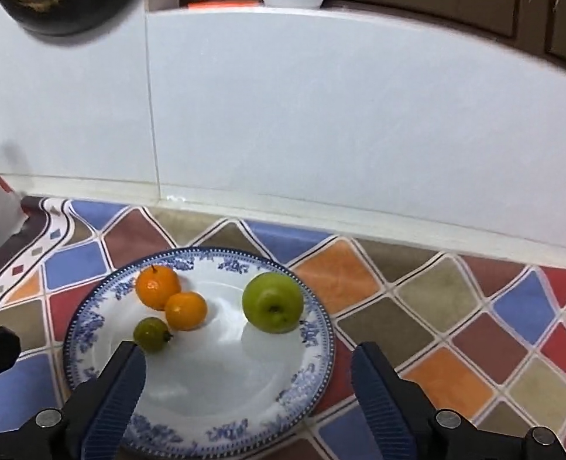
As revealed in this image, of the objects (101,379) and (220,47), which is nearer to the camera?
(101,379)

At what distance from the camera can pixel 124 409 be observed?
0.286ft

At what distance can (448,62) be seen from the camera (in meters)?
0.267

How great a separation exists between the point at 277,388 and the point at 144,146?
0.274m

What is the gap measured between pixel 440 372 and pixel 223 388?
17.7 centimetres

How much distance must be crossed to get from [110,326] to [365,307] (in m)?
0.230

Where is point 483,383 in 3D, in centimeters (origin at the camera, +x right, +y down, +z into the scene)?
(17.5, 12.7, 25.4)

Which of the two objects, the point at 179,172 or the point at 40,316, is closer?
the point at 40,316

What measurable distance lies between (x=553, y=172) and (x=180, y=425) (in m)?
0.408

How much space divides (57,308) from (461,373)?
0.372 m

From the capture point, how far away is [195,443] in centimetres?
19.3

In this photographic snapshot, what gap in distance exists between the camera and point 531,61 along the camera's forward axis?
0.248 meters

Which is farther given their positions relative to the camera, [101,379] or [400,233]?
[400,233]

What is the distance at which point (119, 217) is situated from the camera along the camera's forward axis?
0.367m

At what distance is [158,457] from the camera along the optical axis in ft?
0.593

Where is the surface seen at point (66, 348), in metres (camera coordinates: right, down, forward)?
(-0.170, 0.093, 0.237)

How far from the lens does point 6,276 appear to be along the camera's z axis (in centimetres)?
31.4

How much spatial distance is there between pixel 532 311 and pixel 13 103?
65.6 cm

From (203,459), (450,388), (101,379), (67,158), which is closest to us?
(101,379)

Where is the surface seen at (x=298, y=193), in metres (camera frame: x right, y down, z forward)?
(0.015, -0.037, 0.361)

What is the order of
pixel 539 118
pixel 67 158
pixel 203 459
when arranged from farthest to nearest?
1. pixel 67 158
2. pixel 539 118
3. pixel 203 459

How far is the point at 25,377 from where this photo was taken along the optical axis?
21.9cm

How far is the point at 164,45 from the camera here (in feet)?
0.964
